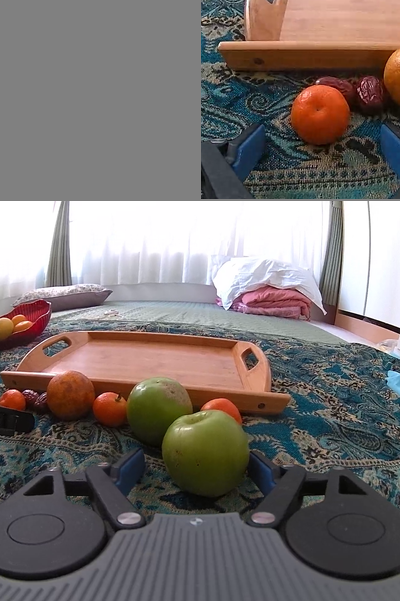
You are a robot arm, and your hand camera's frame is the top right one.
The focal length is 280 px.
Q1. Along the viewing direction, how far away is the small mandarin near (319, 113)?
A1. Roughly 156mm

Q2. How wide should I open the fingers to get around the small mandarin near (319, 113)?
A2. Roughly 36mm

Q3. what is distance of the empty wooden tray near (397, 4) to the camera
A3. Roughly 317mm

